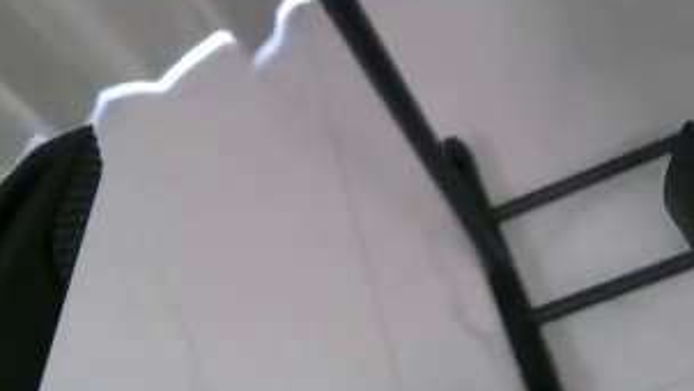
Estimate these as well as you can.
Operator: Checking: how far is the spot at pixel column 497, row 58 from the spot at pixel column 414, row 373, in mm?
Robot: 471 millimeters
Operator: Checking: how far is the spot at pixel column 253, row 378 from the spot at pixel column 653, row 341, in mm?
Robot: 475 millimeters
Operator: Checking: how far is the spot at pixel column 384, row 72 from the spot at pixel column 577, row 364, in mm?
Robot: 409 millimeters
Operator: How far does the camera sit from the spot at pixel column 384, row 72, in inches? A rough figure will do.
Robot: 23 inches
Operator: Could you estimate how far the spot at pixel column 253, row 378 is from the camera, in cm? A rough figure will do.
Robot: 95 centimeters
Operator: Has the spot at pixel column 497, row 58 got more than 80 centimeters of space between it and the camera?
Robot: Yes
